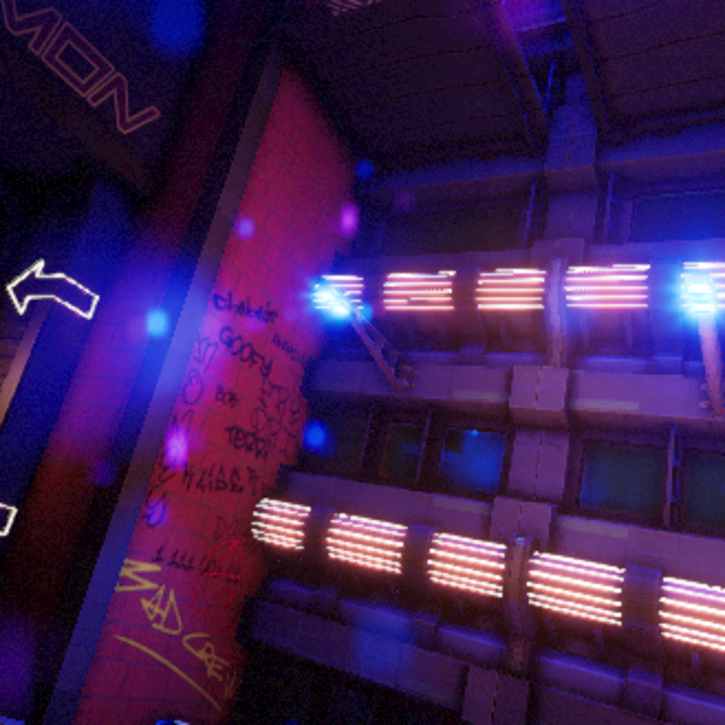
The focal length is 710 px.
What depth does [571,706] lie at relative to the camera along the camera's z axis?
405 inches

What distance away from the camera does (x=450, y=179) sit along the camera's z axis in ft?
48.3

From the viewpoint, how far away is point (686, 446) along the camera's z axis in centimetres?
1143

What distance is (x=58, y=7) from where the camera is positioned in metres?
10.9

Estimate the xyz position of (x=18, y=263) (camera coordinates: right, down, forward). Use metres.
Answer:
(-6.63, -1.92, 12.73)

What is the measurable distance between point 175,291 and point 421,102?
6393 millimetres

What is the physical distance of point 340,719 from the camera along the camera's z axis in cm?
1223

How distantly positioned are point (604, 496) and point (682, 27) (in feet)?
24.2

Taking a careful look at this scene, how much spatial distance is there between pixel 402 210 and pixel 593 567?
8.48 metres

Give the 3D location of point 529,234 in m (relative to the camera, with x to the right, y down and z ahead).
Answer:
(3.10, -2.49, 13.80)

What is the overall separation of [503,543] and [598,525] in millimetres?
1382

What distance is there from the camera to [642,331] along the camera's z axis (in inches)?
474

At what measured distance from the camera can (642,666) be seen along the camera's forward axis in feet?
34.3

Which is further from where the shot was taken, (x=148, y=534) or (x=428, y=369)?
(x=428, y=369)

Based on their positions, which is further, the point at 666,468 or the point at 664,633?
the point at 666,468

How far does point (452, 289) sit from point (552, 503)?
3944 millimetres

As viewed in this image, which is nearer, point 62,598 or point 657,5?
point 62,598

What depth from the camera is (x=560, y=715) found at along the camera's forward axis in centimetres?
1030

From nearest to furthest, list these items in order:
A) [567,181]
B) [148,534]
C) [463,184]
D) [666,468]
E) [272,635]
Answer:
[148,534]
[666,468]
[272,635]
[567,181]
[463,184]

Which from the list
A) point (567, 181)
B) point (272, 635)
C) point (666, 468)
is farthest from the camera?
point (567, 181)

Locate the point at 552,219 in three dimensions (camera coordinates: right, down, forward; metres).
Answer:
(3.51, -2.77, 13.80)

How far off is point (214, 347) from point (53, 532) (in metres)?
3.87

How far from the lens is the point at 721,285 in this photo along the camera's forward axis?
36.1 feet
